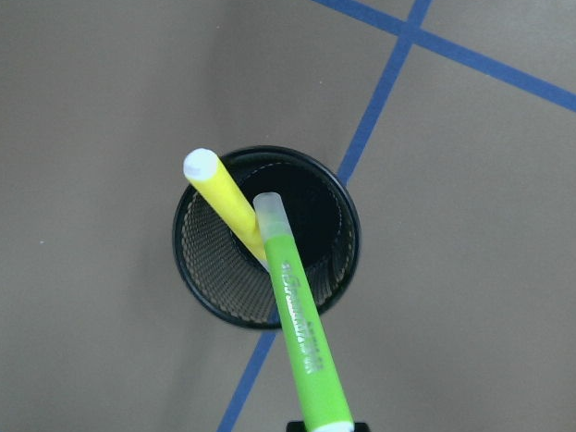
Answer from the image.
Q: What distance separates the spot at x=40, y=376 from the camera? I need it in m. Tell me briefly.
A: 0.328m, roughly.
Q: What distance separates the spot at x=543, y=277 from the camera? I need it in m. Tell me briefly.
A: 0.288m, roughly.
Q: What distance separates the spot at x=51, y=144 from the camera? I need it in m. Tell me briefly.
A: 0.305m, roughly.
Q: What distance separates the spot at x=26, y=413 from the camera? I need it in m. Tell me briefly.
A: 0.333m, roughly.
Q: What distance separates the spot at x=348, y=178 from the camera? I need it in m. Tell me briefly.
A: 0.291m, roughly.
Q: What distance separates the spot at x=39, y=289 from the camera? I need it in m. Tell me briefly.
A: 0.320m, roughly.
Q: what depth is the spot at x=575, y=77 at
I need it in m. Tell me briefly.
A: Depth: 0.272m.
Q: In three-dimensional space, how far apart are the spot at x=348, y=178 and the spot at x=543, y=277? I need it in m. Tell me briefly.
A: 0.148m
